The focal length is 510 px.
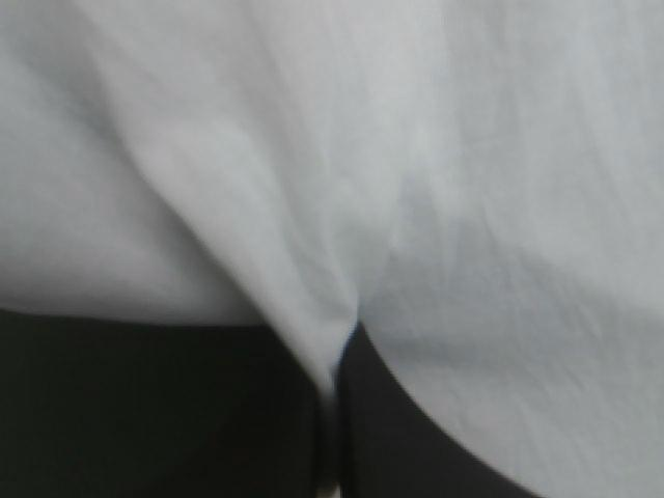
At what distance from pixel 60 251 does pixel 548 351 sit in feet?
0.365

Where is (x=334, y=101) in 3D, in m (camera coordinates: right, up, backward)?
(0.001, 0.024, -0.102)

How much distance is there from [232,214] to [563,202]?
70 mm

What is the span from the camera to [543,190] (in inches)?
4.32

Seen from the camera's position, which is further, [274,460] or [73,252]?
[73,252]

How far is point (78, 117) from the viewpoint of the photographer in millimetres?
100

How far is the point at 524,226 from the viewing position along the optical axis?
4.41 inches

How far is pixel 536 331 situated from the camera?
4.79 inches

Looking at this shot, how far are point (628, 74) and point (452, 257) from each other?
0.163 ft

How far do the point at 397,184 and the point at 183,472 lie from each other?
0.222 feet

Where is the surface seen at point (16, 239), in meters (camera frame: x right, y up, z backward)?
(-0.062, -0.003, -0.103)

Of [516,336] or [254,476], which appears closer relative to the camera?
[254,476]

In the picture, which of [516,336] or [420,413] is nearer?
[420,413]

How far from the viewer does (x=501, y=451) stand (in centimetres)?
13.5

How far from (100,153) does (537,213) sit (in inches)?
3.60

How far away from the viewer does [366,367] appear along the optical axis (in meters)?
0.094

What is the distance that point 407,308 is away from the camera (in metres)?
0.118

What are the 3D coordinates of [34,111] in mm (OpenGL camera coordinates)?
(-56, 21, -99)

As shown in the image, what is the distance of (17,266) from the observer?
4.09 inches

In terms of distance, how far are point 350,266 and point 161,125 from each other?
0.049 meters

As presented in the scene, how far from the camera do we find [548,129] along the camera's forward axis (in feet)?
0.344
